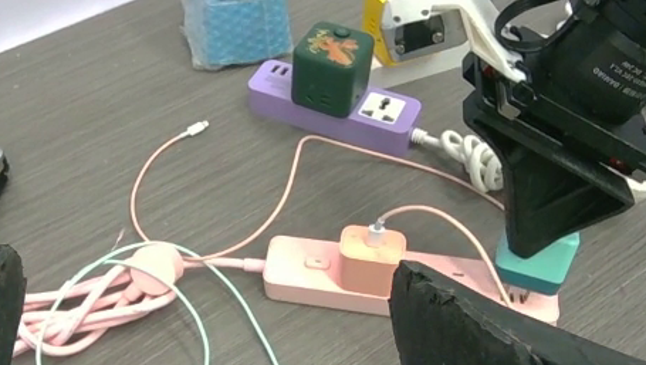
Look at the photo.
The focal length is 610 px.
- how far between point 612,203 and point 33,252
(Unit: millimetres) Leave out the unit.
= 416
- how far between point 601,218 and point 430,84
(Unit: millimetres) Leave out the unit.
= 305
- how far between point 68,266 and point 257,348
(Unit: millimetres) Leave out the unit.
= 171
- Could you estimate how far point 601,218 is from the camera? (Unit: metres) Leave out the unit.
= 0.364
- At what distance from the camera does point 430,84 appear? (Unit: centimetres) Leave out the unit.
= 64.2
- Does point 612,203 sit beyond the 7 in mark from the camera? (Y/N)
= Y
